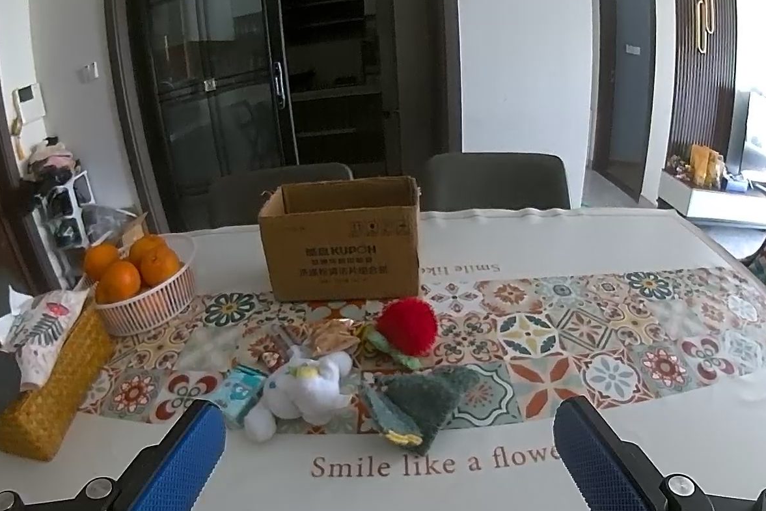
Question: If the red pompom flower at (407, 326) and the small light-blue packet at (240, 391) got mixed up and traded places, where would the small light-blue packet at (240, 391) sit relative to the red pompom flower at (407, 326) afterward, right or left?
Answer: Right.

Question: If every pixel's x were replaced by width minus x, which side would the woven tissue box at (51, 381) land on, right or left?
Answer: Right.

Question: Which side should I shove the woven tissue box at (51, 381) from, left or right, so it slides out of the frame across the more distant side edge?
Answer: Left.

